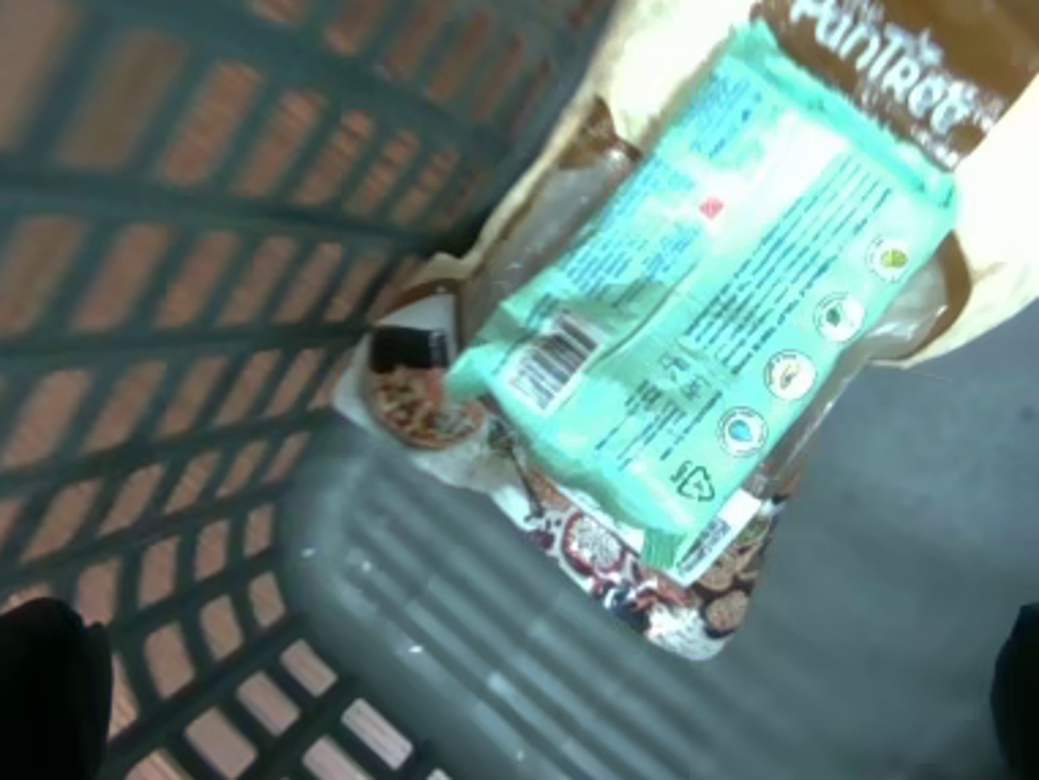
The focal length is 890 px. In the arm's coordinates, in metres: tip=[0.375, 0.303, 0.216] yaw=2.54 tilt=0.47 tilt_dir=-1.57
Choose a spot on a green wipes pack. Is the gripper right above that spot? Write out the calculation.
Green wipes pack: at (653, 361)
Going straight down, the gripper lands at: (662, 436)
Gap right in the image ~ -0.003 m
Gap up in the image ~ 0.019 m
Image right, in the arm's axes = (cos(yaw), sin(yaw)) = (cos(2.54), sin(2.54)) = (-0.824, 0.566)
Image up, in the arm's axes = (-sin(yaw), cos(yaw)) = (-0.566, -0.824)
Move = gap right * image right + gap up * image up = -0.003 * (-0.824, 0.566) + 0.019 * (-0.566, -0.824) = (-0.008, -0.017) m
Target = tip + move = (0.375, 0.303) + (-0.008, -0.017) = (0.367, 0.286) m
Length of the move = sqrt((-0.008)**2 + (-0.017)**2) = 0.019 m
Lined up (within 0.02 m)? 0.019 < 0.02, so yes
